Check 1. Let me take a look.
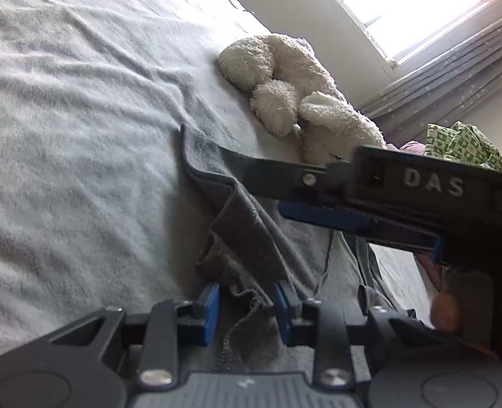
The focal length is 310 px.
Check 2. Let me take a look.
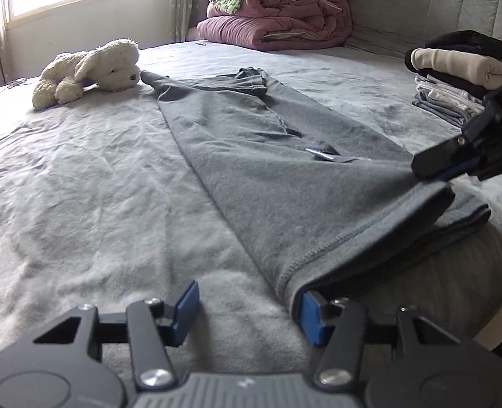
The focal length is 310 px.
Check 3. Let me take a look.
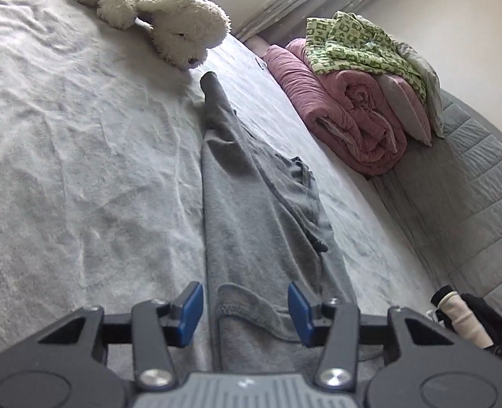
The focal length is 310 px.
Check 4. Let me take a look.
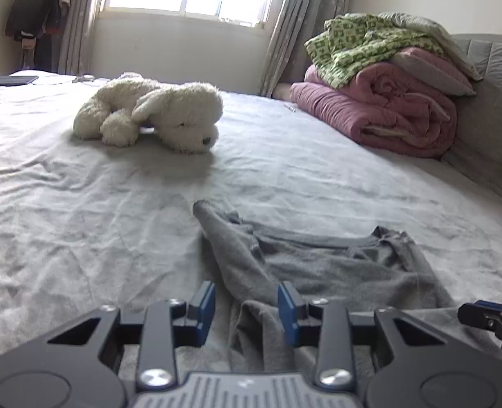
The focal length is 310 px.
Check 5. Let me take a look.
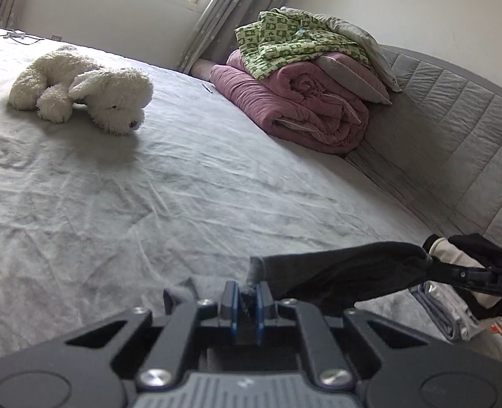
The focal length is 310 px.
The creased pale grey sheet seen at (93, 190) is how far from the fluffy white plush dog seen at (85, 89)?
Approximately 20.3 cm.

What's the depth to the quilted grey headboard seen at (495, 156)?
Approximately 81.9 cm.

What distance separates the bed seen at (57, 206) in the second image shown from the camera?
Approximately 22.8 cm.

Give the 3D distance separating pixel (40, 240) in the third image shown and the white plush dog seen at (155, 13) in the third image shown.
Approximately 40.3 cm.

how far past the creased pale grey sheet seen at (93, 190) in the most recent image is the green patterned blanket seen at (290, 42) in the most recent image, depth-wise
Approximately 78.1 cm.

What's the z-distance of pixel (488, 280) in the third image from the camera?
Approximately 75.8 cm.

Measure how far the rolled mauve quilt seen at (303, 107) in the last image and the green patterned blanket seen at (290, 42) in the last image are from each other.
Approximately 30.5 cm.

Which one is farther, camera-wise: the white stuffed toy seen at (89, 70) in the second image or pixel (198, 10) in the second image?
Pixel (198, 10) in the second image.

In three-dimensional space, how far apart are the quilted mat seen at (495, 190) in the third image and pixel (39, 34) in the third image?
Approximately 133.8 cm.

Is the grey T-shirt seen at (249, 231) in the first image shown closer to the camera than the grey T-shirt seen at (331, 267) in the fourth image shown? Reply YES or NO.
YES.

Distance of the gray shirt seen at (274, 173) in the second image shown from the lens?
Approximately 21.6 cm.

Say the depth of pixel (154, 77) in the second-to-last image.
Approximately 221.5 cm.

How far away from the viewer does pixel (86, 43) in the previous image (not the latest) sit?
Approximately 186.9 cm.

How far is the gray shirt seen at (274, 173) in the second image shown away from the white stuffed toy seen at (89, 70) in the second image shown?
Approximately 55.6 cm.

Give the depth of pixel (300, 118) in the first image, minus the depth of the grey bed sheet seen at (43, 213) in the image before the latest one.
16.2 cm.

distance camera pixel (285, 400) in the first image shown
Approximately 4.9 cm.

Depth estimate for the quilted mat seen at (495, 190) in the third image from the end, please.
Approximately 90.2 cm.

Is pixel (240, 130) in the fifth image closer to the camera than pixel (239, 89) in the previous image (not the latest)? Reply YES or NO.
YES.

